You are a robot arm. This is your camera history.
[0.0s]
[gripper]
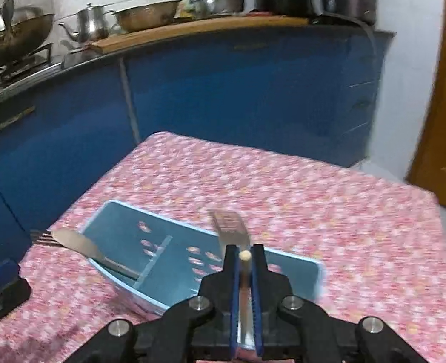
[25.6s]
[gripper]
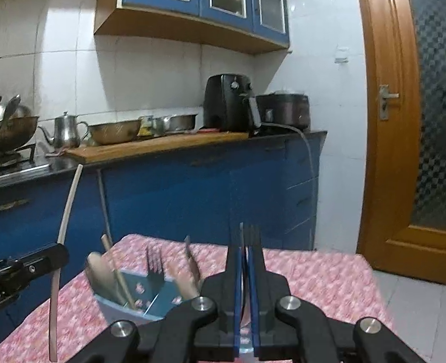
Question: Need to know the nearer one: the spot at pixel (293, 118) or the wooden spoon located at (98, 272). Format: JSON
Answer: {"result": "wooden spoon located at (98, 272)"}

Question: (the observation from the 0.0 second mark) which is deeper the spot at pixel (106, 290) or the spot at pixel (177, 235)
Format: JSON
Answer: {"result": "spot at pixel (106, 290)"}

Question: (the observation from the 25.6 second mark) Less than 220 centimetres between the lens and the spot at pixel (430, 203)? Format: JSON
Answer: {"result": true}

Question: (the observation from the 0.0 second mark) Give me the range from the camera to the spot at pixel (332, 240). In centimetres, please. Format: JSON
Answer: {"result_cm": 30.1}

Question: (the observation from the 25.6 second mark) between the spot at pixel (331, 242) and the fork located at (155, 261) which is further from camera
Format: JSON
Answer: {"result": "spot at pixel (331, 242)"}

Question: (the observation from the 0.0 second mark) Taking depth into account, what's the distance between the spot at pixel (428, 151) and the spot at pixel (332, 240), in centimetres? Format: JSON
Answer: {"result_cm": 116.5}

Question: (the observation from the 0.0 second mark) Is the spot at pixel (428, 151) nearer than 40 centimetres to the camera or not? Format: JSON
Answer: {"result": false}

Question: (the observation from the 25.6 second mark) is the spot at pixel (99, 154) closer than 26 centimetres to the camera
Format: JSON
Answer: {"result": false}

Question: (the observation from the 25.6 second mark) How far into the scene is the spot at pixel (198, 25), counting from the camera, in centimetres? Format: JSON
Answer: {"result_cm": 104.4}

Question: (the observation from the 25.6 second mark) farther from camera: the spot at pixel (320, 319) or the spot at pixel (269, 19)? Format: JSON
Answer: {"result": "spot at pixel (269, 19)"}

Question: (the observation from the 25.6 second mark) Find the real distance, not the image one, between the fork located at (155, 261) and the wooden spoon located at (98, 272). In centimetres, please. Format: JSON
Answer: {"result_cm": 7.2}

